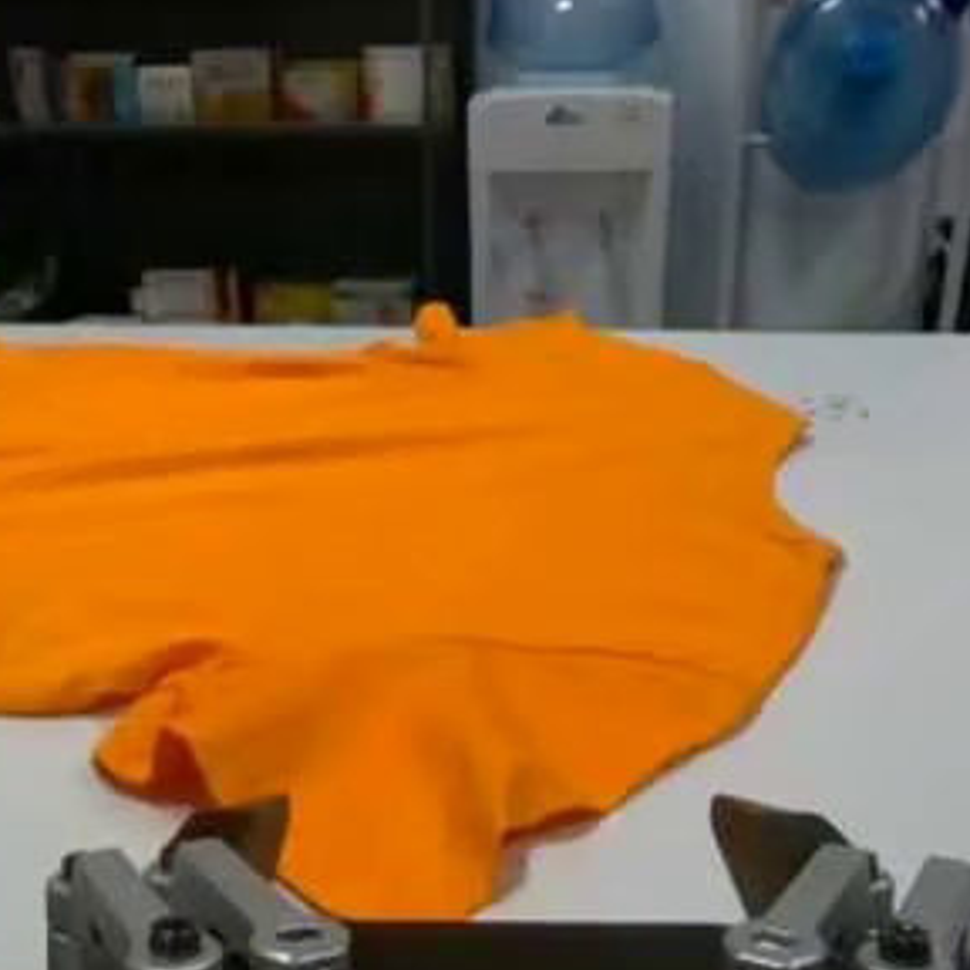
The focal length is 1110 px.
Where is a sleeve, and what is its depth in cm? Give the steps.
Position in the image: (405, 742)
Opposite edges: (116, 779), (644, 779)
Apparent size = 644 - 116 = 528 px
True size ≈ 15.8 cm
Depth = focal length * true size / apparent size = 1110 * 15.8 / 528 = 33.2 cm
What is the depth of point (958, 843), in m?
0.299
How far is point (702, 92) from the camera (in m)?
1.839
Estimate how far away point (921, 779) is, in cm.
32.3
